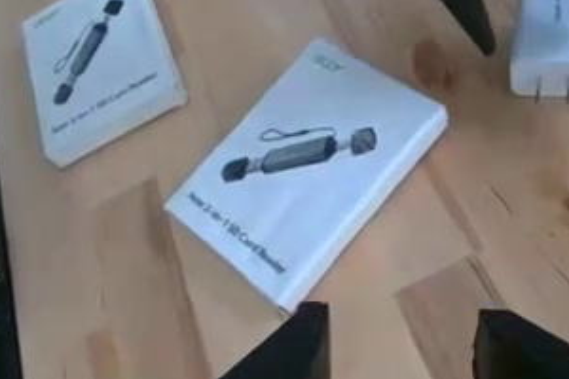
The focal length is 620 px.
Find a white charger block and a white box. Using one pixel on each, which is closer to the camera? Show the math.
White charger block: pixel (556, 69), depth ~ 26.5 cm
White box: pixel (101, 63), depth ~ 35.5 cm
Compare the depths: 26.5 < 35.5
Closer: white charger block
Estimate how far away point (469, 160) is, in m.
0.283
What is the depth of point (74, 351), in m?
0.299
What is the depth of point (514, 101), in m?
0.289
